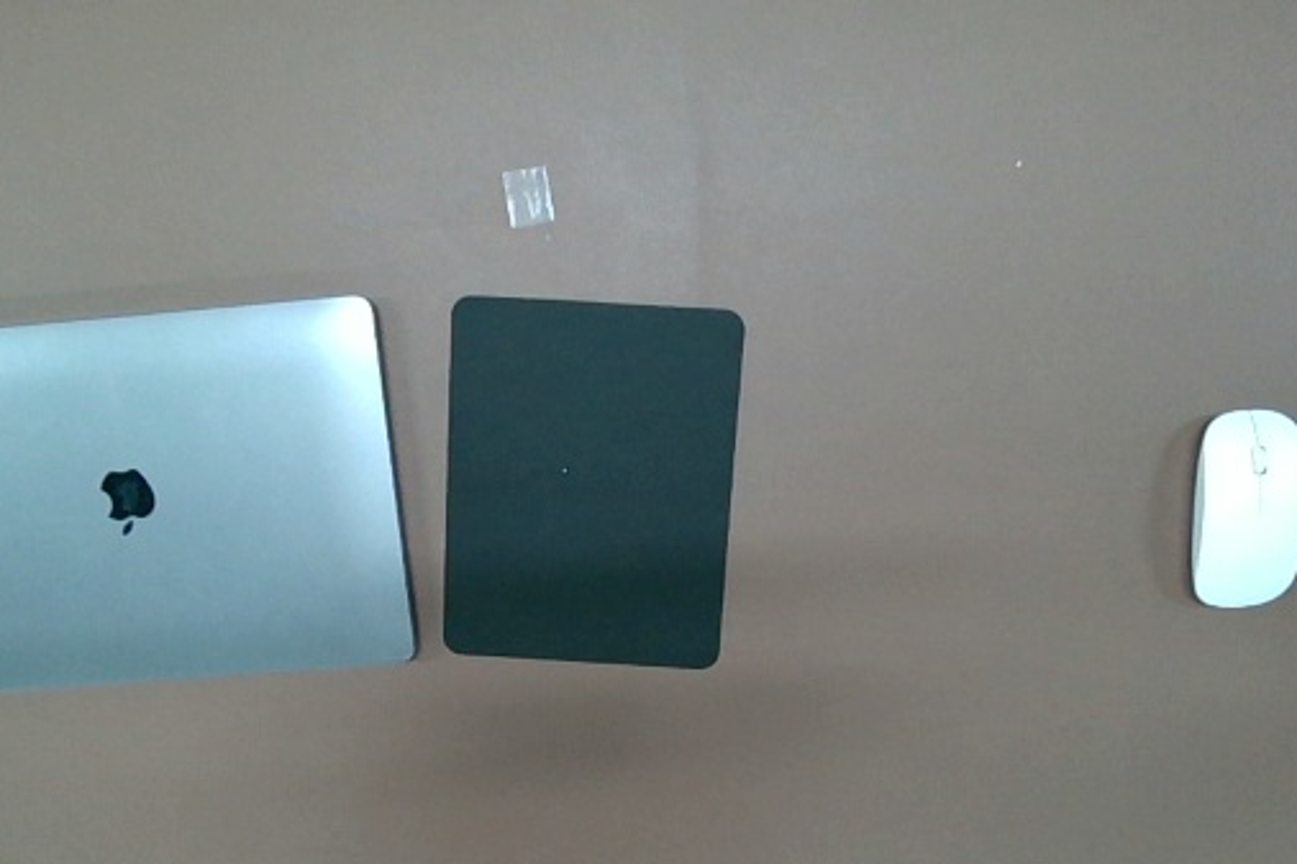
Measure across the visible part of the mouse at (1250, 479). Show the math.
Real size ≈ 11.1 cm
Edges: (1250, 411), (1250, 606)
Size in pixels = 606 − 411 = 195 px
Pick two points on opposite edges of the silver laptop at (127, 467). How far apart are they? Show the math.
Real size ≈ 21.1 cm
Edges: (114, 318), (147, 678)
Size in pixels = √((147 − 114)² + (678 − 318)²) = 362 px
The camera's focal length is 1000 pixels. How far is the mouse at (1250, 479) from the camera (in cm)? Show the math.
Distance = focal length × real size / size in pixels = 1000 × 11.1 / 195 = 56.9 cm
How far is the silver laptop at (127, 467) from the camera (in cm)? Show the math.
Distance = focal length × real size / size in pixels = 1000 × 21.1 / 362 = 58.3 cm
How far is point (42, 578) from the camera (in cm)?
58.3
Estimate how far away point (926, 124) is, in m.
0.527
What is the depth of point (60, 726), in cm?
60.8
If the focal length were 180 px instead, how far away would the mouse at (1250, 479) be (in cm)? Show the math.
Distance = focal length × real size / size in pixels = 180 × 11.1 / 195 = 10.2 cm
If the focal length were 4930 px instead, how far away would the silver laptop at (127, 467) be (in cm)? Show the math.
Distance = focal length × real size / size in pixels = 4930 × 21.1 / 362 = 287.4 cm
